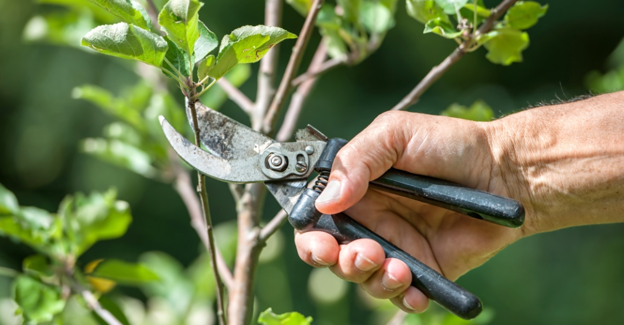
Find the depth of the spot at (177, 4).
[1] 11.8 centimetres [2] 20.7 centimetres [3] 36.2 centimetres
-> [3] 36.2 centimetres
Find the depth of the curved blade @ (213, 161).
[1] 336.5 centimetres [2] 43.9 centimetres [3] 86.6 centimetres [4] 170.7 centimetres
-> [2] 43.9 centimetres
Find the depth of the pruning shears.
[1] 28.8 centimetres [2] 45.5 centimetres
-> [2] 45.5 centimetres
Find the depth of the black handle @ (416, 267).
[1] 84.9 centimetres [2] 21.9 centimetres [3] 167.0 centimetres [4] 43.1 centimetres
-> [4] 43.1 centimetres
